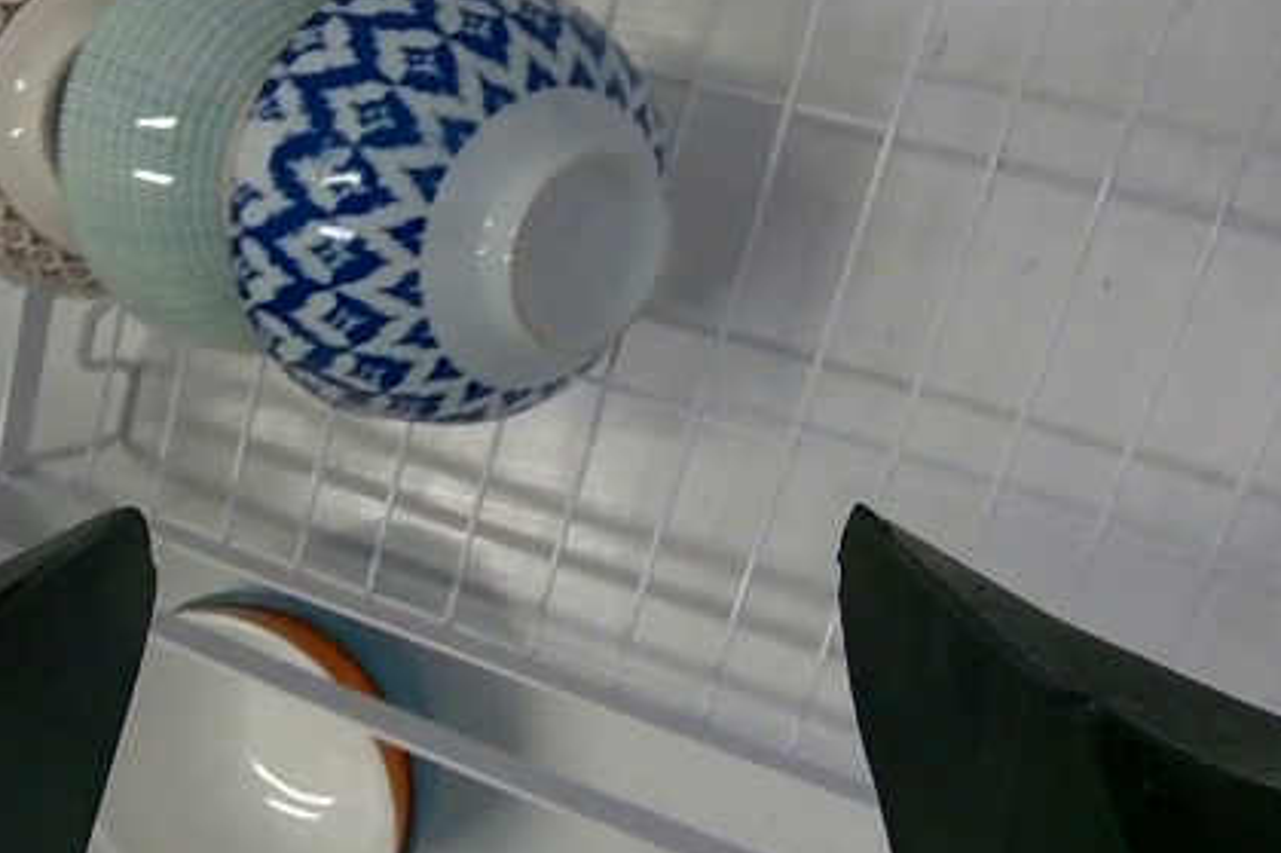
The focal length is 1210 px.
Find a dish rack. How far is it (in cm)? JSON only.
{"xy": [1062, 59], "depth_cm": 32.4}
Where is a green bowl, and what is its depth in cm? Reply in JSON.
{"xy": [172, 68], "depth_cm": 26.2}
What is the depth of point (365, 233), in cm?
24.9
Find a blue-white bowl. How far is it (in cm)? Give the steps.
Pixel: (450, 215)
Edges: (233, 186), (661, 186)
Span in the image = 661 - 233 = 428 px
True span ≈ 9.4 cm
Depth = focal length × true span / span in the image = 1210 × 9.4 / 428 = 26.6 cm
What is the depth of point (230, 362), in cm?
42.3
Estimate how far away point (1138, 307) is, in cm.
32.6
